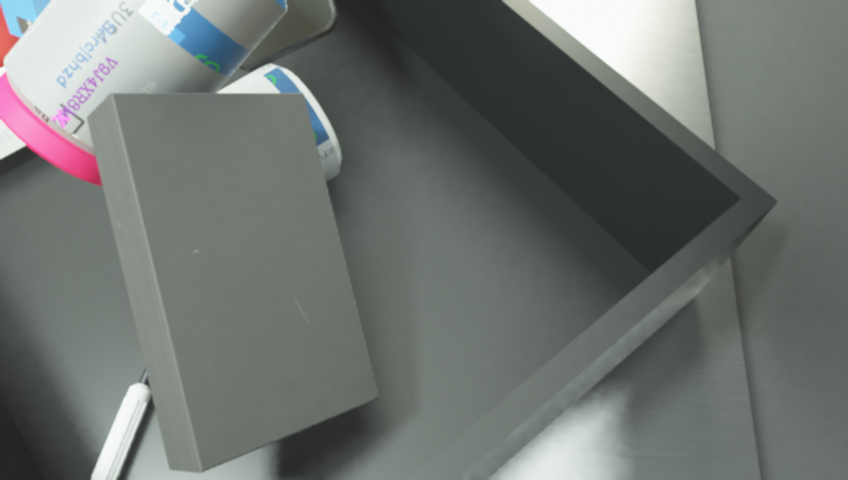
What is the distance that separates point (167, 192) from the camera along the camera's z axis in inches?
12.42

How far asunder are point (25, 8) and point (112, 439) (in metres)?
0.30

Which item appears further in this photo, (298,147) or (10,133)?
(10,133)

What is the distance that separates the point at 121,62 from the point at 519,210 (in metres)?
0.27

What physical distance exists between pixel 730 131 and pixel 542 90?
156 millimetres

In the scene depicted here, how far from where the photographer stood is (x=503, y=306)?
450 millimetres

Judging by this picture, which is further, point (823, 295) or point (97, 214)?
point (97, 214)

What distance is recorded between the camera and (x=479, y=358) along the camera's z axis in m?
0.43

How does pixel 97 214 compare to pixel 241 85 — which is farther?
pixel 97 214

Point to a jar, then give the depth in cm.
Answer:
(119, 60), 32.6 cm

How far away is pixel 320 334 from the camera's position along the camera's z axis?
35.6cm

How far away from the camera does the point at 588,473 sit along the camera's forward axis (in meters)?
0.40

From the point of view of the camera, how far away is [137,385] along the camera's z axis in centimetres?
41.2

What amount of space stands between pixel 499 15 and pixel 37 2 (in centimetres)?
31.6

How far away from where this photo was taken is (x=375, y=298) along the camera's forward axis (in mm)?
453

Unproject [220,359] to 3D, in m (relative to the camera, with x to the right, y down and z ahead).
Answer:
(-0.094, 0.055, 0.317)

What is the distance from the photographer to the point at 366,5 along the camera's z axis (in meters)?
0.57

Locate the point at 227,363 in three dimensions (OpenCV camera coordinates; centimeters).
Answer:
(-9.2, 5.8, 31.9)
